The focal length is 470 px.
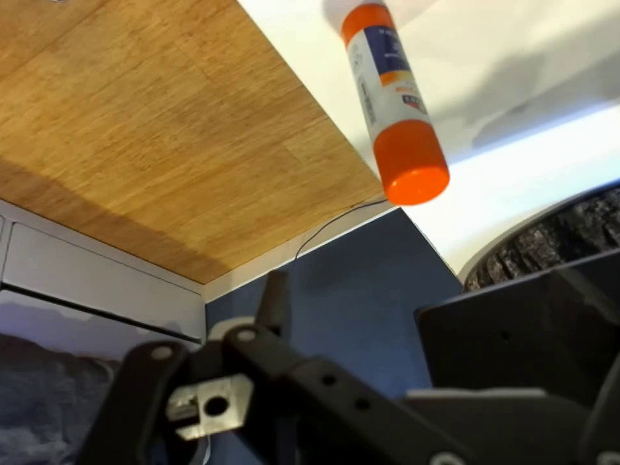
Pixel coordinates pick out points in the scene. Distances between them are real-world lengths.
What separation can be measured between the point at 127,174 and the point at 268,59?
560 mm

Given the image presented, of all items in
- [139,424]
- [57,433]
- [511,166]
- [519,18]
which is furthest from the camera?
[57,433]

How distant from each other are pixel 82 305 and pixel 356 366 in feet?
2.850

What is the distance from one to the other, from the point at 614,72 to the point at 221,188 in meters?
1.302

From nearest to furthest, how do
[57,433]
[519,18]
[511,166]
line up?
[519,18] < [511,166] < [57,433]

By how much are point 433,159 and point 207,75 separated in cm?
104.9

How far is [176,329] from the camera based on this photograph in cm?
179.0

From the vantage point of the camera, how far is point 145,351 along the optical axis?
0.108 m

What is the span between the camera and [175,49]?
106.7 centimetres

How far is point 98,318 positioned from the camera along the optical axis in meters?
1.526

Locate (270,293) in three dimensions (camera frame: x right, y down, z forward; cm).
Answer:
(-1.1, 1.8, 13.9)

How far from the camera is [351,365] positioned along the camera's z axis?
1.502 meters

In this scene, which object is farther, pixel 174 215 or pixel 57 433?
pixel 174 215

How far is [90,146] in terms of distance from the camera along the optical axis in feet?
4.196

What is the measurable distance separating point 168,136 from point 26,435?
0.806 m

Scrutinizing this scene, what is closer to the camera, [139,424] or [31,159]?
[139,424]

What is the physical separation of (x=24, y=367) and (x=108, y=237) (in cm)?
54.4

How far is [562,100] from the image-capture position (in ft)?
1.031

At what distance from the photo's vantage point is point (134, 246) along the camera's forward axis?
1.709 metres

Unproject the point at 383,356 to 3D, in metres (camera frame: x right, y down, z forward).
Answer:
(0.229, 0.384, 1.448)

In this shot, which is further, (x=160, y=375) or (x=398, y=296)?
(x=398, y=296)

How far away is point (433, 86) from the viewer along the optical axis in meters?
0.287

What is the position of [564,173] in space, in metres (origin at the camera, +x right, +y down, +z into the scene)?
(0.214, -0.050, 0.391)
